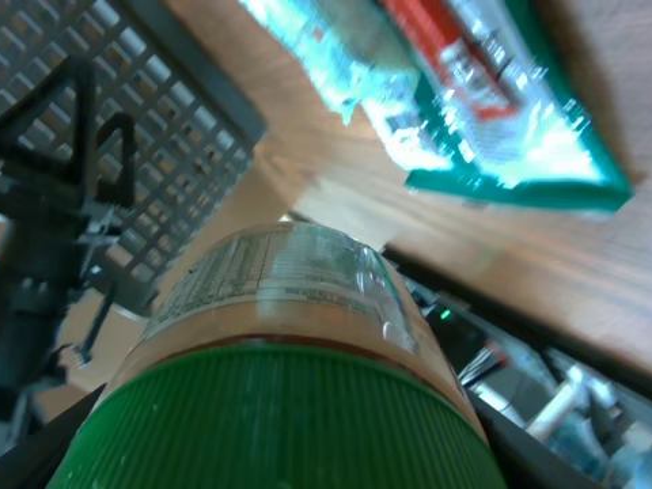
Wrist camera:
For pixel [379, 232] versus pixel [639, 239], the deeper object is pixel [379, 232].
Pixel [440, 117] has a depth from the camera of 227 millimetres.
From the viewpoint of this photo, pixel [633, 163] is 182 millimetres away.
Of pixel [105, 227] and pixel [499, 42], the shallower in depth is pixel [499, 42].
